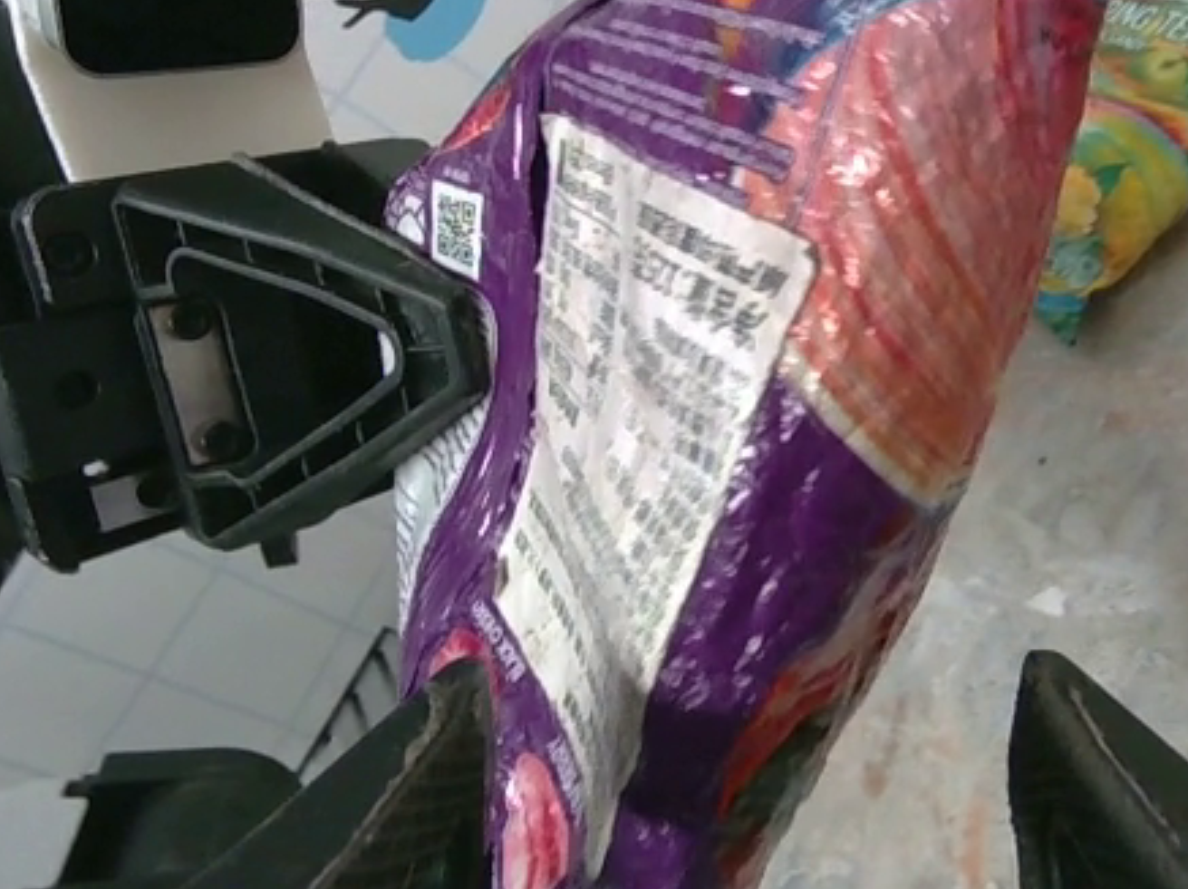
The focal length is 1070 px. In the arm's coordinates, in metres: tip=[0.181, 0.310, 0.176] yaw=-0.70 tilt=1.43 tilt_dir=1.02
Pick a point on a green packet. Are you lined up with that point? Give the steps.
Green packet: at (1186, 80)
Going straight down, the gripper lands at: (756, 713)
Offset right in the image ≈ 0.047 m
Offset up in the image ≈ 0.249 m
Image right, in the arm's axes = (cos(yaw), sin(yaw)) = (cos(-0.70), sin(-0.70)) = (0.765, -0.644)
Image up, in the arm's axes = (-sin(yaw), cos(yaw)) = (0.644, 0.765)
Move = offset right · image right + offset up · image up = 0.047 · (0.765, -0.644) + 0.249 · (0.644, 0.765) = (0.196, 0.160) m
New position = tip + move = (0.181, 0.310) + (0.196, 0.160) = (0.377, 0.470) m
Length of the move = √(0.196² + 0.160²) = 0.253 m
Lined up (within 0.02 m)? 0.253 ≥ 0.02, so no
